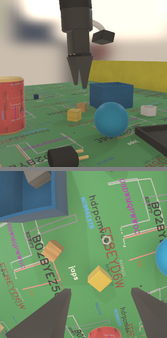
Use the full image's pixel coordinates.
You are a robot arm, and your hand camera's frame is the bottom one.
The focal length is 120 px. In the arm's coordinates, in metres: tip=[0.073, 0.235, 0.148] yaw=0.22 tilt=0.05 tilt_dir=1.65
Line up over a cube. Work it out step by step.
Cube: at (99, 278)
Where the gripper would land: (98, 272)
Error right in the picture ~ 0.002 m
Error up in the picture ~ -0.010 m
Picture right, in the arm's axes = (cos(yaw), sin(yaw)) = (cos(0.22), sin(0.22)) = (0.976, 0.218)
Picture up, in the arm's axes = (-sin(yaw), cos(yaw)) = (-0.218, 0.976)
Move = error right * picture right + error up * picture up = 0.002 * (0.976, 0.218) + (-0.010) * (-0.218, 0.976) = (0.004, -0.009) m
Target = tip + move = (0.073, 0.235) + (0.004, -0.009) = (0.077, 0.226) m
Length of the move = sqrt(0.004**2 + (-0.009)**2) = 0.010 m
Lined up before moving (within 0.02 m)? 0.010 < 0.02, so yes
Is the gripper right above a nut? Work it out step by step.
Nut: at (108, 242)
Where the gripper would land: (98, 272)
Error right in the picture ~ 0.015 m
Error up in the picture ~ 0.041 m
Picture right, in the arm's axes = (cos(yaw), sin(yaw)) = (cos(0.22), sin(0.22)) = (0.976, 0.218)
Picture up, in the arm's axes = (-sin(yaw), cos(yaw)) = (-0.218, 0.976)
Move = error right * picture right + error up * picture up = 0.015 * (0.976, 0.218) + 0.041 * (-0.218, 0.976) = (0.006, 0.043) m
Target = tip + move = (0.073, 0.235) + (0.006, 0.043) = (0.079, 0.278) m
Length of the move = sqrt(0.006**2 + 0.043**2) = 0.043 m
Lined up (within 0.02 m)? 0.043 >= 0.02, so no
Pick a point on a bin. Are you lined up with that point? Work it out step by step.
Bin: at (29, 197)
Where the gripper would land: (98, 272)
Error right in the picture ~ -0.114 m
Error up in the picture ~ 0.116 m
Picture right, in the arm's axes = (cos(yaw), sin(yaw)) = (cos(0.22), sin(0.22)) = (0.976, 0.218)
Picture up, in the arm's axes = (-sin(yaw), cos(yaw)) = (-0.218, 0.976)
Move = error right * picture right + error up * picture up = -0.114 * (0.976, 0.218) + 0.116 * (-0.218, 0.976) = (-0.137, 0.088) m
Target = tip + move = (0.073, 0.235) + (-0.137, 0.088) = (-0.064, 0.323) m
Length of the move = sqrt((-0.137)**2 + 0.088**2) = 0.163 m
Lined up (within 0.02 m)? 0.163 >= 0.02, so no
